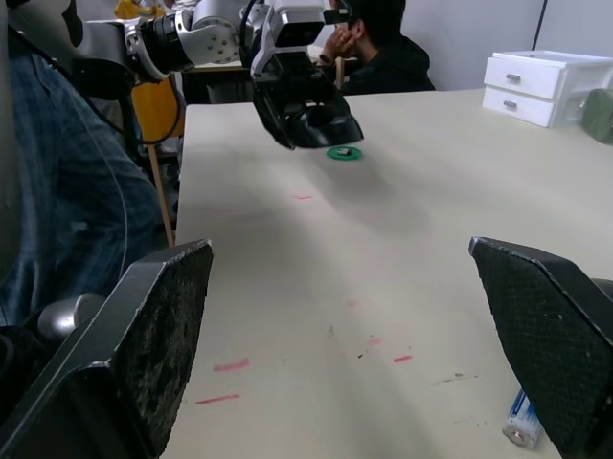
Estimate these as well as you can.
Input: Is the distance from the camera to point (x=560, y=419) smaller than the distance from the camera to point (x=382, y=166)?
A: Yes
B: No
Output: A
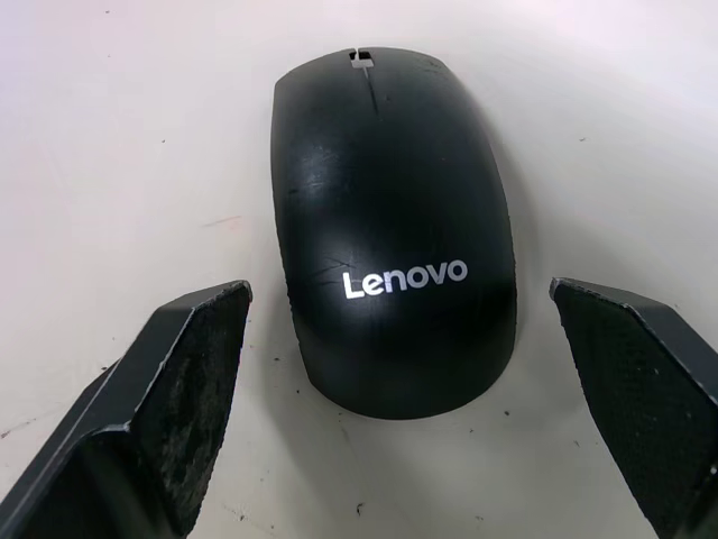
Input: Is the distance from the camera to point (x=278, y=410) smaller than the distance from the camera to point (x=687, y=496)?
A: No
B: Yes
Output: A
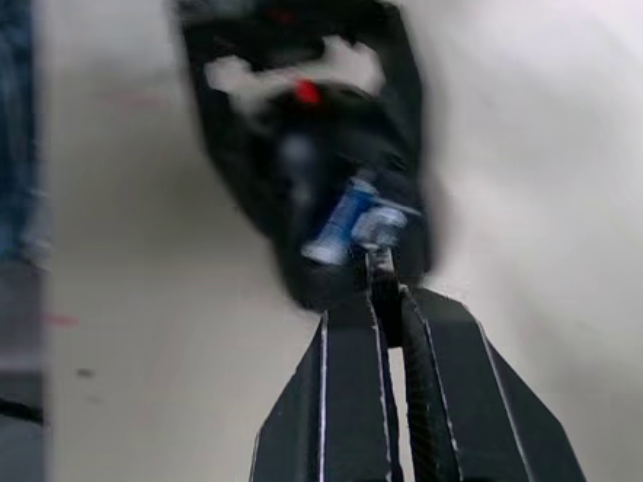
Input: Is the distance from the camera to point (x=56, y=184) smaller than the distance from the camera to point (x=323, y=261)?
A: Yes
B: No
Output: B
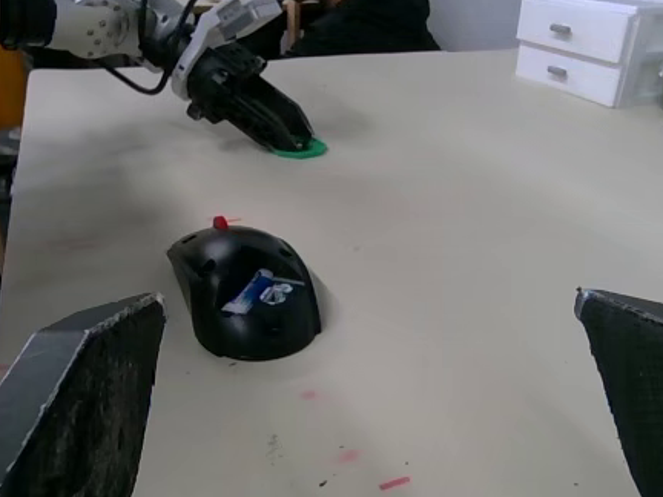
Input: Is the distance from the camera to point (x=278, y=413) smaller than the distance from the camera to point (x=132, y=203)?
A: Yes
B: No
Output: A
